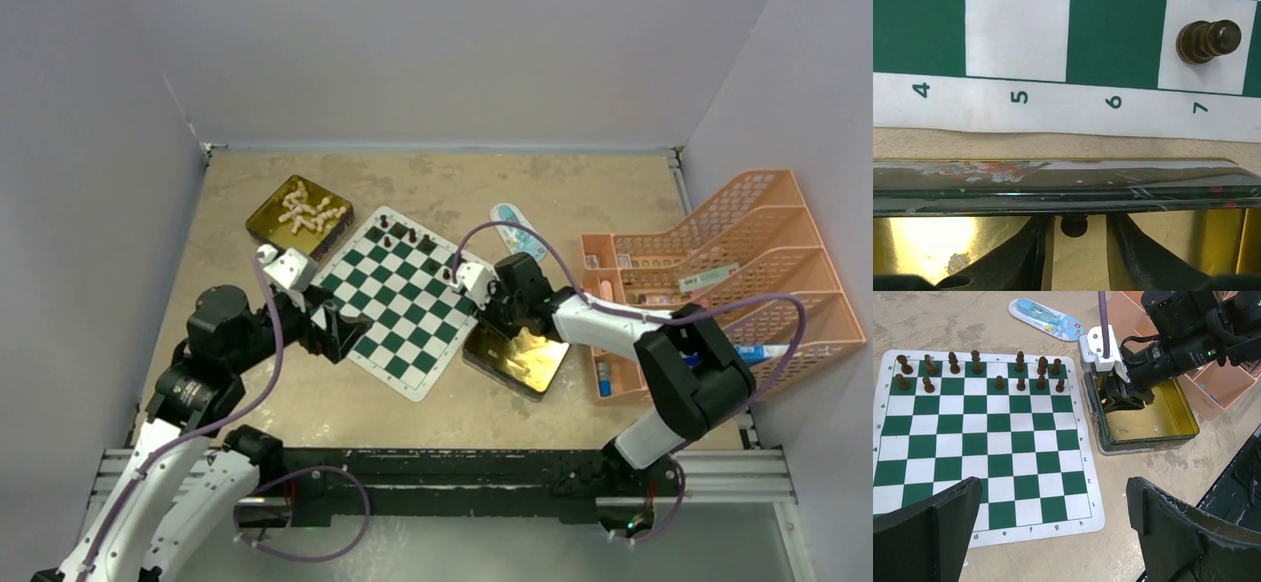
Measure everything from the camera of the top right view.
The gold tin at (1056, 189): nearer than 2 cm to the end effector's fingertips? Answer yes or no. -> No
